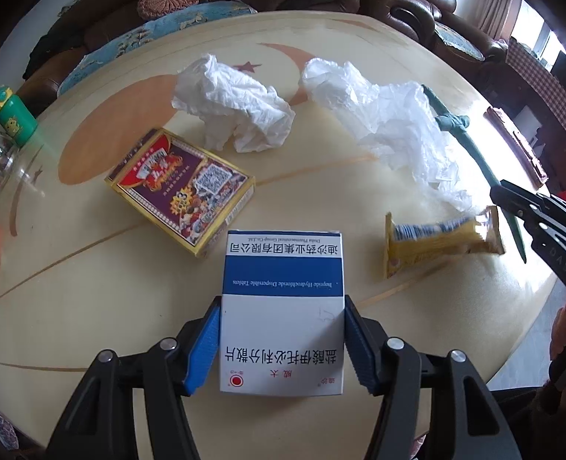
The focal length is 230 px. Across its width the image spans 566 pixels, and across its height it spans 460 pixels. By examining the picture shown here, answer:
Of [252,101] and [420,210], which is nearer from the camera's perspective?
[252,101]

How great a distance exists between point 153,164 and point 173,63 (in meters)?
0.266

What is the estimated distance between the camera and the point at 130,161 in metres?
0.134

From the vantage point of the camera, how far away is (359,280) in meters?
0.131

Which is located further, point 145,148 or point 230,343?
point 145,148

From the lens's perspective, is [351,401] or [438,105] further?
[438,105]

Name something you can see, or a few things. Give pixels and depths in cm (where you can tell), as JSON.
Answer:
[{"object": "crumpled white tissue", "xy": [233, 108], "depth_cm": 12.3}, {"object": "crumpled clear plastic bag", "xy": [388, 119]}, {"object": "green bottle", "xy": [13, 117]}, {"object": "blue-and-white medicine box", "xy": [283, 285], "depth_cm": 10.5}, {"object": "yellow snack wrapper", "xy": [440, 243], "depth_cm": 11.0}]

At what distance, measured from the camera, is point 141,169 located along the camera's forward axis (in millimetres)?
132

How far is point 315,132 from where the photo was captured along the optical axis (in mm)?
179

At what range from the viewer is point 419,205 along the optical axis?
152 mm

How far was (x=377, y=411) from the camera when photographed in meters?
0.097

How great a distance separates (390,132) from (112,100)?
368 mm

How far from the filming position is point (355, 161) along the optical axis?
0.167 m

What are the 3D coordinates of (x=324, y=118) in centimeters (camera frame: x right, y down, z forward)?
(3.8, -10.2, 18.7)

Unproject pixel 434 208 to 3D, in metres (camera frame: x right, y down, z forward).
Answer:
(0.121, -0.019, 0.152)

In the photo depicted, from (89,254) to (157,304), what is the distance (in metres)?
0.086

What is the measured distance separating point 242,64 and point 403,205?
0.257 metres

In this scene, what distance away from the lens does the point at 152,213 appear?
12.2cm
